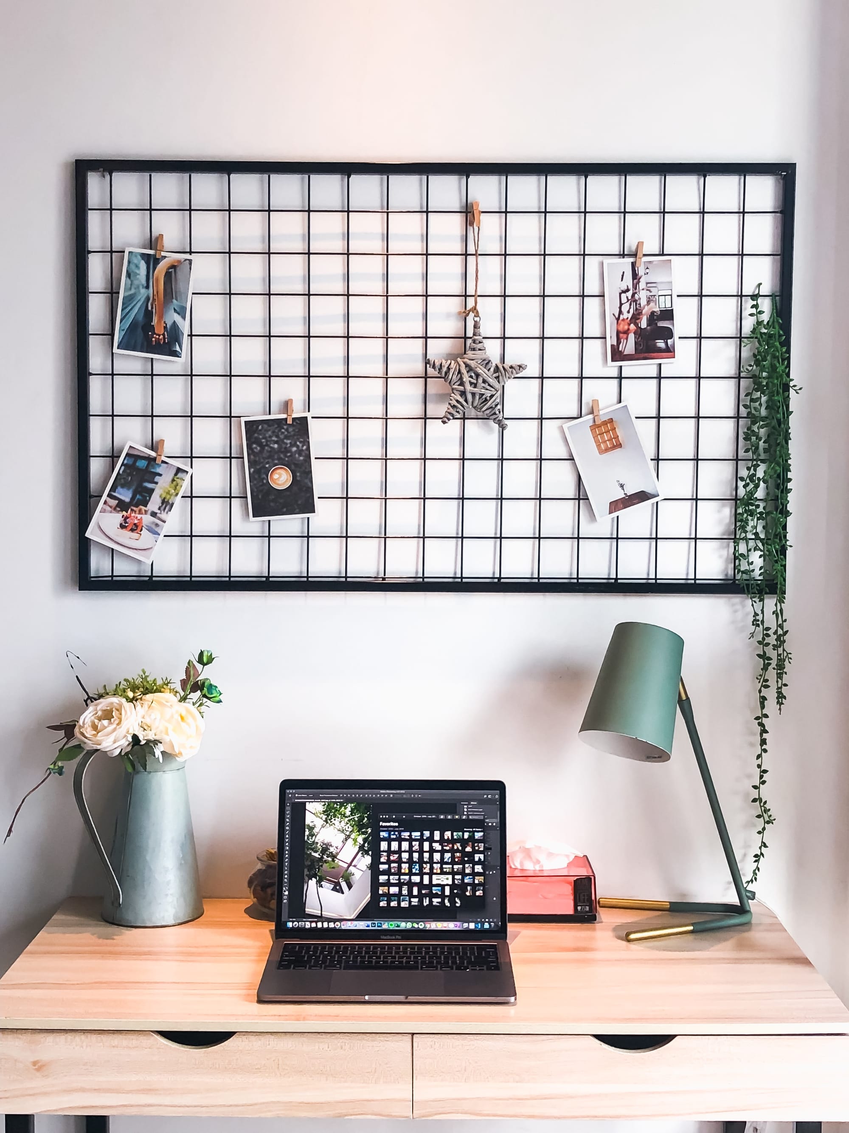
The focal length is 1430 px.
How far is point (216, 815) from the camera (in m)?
2.08
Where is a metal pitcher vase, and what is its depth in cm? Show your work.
Pixel: (148, 846)
Endpoints: (137, 769), (158, 926)
Apparent size = √((158 - 137)² + (926 - 769)²) = 158 px
True size ≈ 21.3 cm
Distance = focal length · true size / apparent size = 1430 · 21.3 / 158 = 192.8 cm
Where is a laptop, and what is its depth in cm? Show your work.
Pixel: (391, 893)
Endpoints: (277, 909), (506, 877)
Apparent size = √((506 - 277)² + (909 - 877)²) = 231 px
True size ≈ 30.7 cm
Distance = focal length · true size / apparent size = 1430 · 30.7 / 231 = 190.0 cm
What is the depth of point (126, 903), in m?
1.93
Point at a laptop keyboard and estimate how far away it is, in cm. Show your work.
Pixel: (389, 956)
Endpoints: (280, 956), (497, 959)
Apparent size = √((497 - 280)² + (959 - 956)²) = 217 px
True size ≈ 27.8 cm
Distance = focal length · true size / apparent size = 1430 · 27.8 / 217 = 183.2 cm
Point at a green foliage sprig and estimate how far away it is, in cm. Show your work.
Pixel: (766, 528)
Endpoints: (752, 882), (756, 288)
Apparent size = √((756 - 752)² + (882 - 288)²) = 594 px
True size ≈ 83.9 cm
Distance = focal length · true size / apparent size = 1430 · 83.9 / 594 = 202.0 cm
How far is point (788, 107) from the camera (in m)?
2.02
